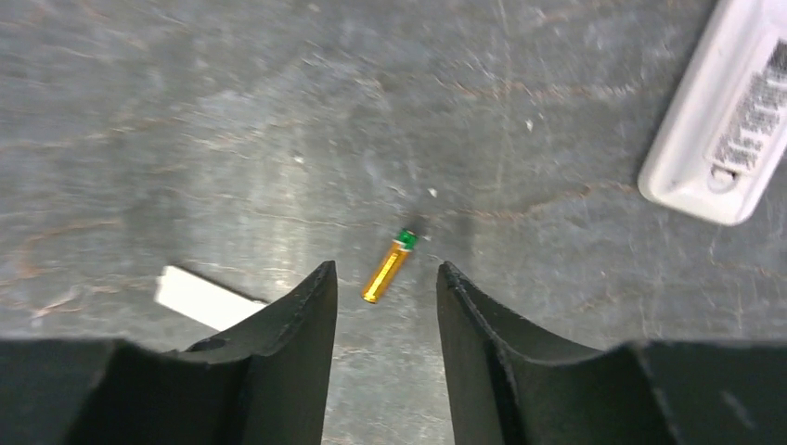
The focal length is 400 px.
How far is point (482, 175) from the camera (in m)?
0.203
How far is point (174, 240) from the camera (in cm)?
22.4
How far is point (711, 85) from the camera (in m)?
0.170
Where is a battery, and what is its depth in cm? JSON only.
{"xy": [387, 266], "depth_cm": 20.6}
